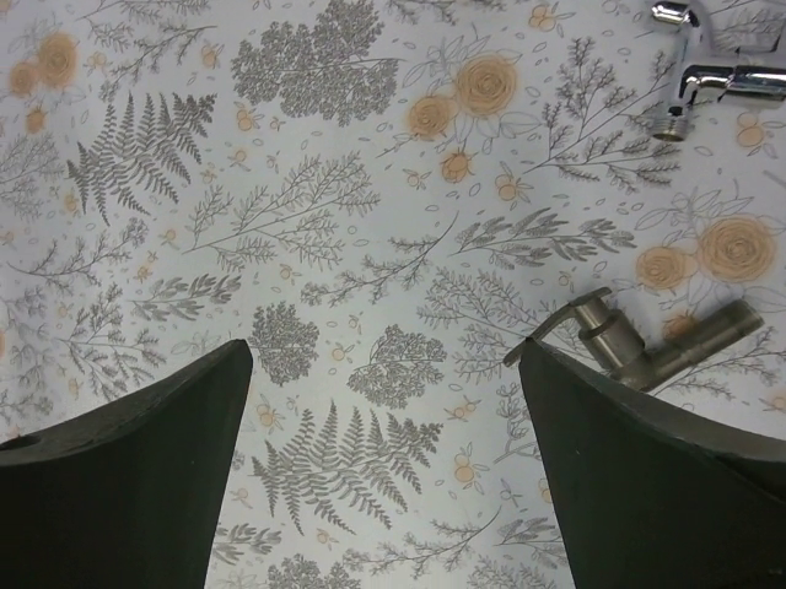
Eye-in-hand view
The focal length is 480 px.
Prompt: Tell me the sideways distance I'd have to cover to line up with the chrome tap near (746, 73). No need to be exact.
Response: 19 cm to the right, approximately.

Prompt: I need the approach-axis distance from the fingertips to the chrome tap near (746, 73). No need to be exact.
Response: 17 cm more.

